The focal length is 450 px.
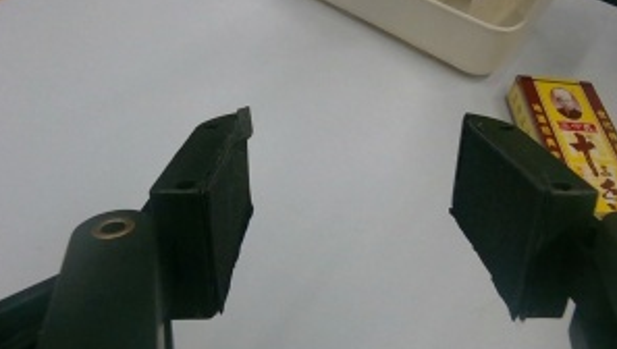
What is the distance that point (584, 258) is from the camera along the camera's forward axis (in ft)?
0.251

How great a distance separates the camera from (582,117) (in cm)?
30.4

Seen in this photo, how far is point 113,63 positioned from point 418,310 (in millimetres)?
269

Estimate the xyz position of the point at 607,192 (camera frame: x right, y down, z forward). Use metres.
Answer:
(0.180, 0.011, 0.263)

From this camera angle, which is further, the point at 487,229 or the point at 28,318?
the point at 487,229

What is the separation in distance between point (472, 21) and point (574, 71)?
132mm

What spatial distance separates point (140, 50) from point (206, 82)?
6.2cm

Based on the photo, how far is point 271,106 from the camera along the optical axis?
1.040ft

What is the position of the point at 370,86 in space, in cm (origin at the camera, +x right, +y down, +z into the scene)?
(4.8, -6.7, 34.0)

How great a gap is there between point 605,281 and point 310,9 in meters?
0.371

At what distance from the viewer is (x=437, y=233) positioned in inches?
10.35

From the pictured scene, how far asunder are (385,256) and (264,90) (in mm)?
151

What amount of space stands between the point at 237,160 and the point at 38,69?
29.0cm

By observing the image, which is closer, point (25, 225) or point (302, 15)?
point (25, 225)

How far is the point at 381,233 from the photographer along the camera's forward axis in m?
0.260

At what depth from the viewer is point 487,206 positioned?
0.311 feet

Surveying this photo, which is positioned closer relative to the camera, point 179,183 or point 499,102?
point 179,183

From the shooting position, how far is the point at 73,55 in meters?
0.333

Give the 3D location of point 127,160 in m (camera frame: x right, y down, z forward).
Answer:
(-0.109, -0.008, 0.277)

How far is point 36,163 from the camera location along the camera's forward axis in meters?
0.270

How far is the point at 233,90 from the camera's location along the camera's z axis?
1.066 ft

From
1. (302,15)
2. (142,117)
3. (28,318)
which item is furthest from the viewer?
(302,15)

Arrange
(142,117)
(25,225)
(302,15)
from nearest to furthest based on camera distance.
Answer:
(25,225)
(142,117)
(302,15)
